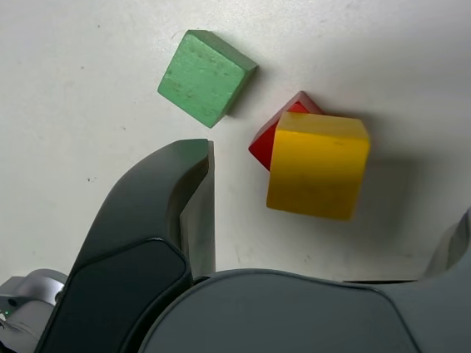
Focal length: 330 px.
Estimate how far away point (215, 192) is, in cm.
25.7
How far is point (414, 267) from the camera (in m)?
0.234
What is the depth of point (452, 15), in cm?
16.8
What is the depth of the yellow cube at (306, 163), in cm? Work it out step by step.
Real size ≈ 3.9 cm
Endpoints: (271, 158), (363, 172)
Size in pixels = √((363 - 271)² + (172 - 158)²) = 93 px
Distance from the camera = focal length · real size / size in pixels = 330 · 3.9 / 93 = 13.8 cm
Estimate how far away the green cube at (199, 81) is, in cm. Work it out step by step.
Real size ≈ 4.9 cm
Endpoints: (181, 108), (227, 43)
Size in pixels = √((227 - 181)² + (108 - 43)²) = 80 px
Distance from the camera = focal length · real size / size in pixels = 330 · 4.9 / 80 = 20.2 cm
